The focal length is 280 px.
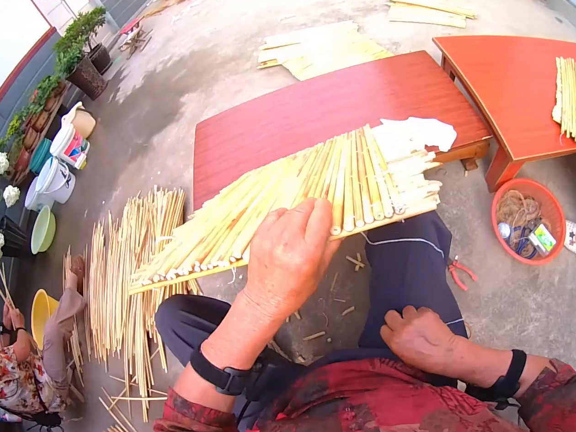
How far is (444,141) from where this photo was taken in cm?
63.9

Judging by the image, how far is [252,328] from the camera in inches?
10.33

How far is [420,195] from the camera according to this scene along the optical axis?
27.3 centimetres

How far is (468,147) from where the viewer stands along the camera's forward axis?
0.652 meters

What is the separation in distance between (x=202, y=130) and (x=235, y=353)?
880 mm

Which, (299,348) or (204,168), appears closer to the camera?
(299,348)

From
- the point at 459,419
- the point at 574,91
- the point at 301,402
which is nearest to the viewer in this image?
the point at 459,419

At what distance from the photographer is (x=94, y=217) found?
139.2cm

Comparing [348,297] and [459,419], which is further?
[348,297]

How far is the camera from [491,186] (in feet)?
2.366

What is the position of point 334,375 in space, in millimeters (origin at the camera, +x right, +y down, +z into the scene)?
(60, 222, 343)

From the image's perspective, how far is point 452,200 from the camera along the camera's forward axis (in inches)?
30.74

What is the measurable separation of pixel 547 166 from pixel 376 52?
86.9cm

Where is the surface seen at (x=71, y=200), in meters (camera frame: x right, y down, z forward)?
(-1.624, -0.121, 1.630)

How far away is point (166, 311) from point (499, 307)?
841 mm

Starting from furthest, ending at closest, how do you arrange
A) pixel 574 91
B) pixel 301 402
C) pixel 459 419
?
pixel 574 91
pixel 301 402
pixel 459 419

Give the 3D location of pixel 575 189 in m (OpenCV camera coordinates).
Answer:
(1.005, -0.106, 0.592)

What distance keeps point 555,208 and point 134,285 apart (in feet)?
3.555

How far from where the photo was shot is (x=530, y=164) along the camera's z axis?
0.705 m

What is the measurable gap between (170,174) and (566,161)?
1684mm

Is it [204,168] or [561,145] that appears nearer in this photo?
[561,145]

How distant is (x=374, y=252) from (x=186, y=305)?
0.338 m

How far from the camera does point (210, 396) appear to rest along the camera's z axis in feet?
0.812
